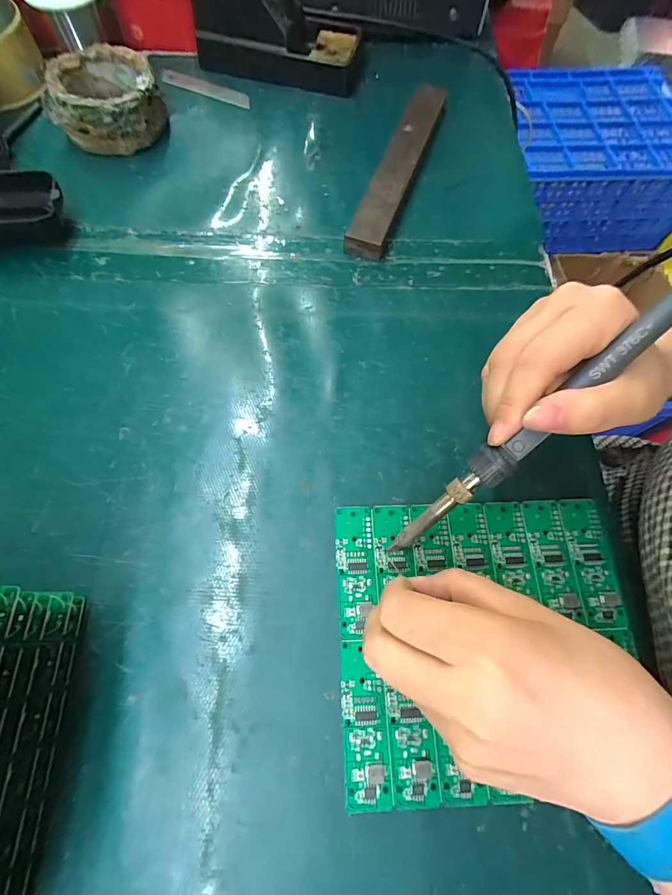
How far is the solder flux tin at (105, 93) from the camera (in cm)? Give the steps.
Edges: (43, 101), (164, 101)
Real size ~ 10.5 cm
Size in pixels = 164 - 43 = 121 px
Focal length ~ 410 px
Depth = focal length * real size / size in pixels = 410 * 10.5 / 121 = 35.6 cm
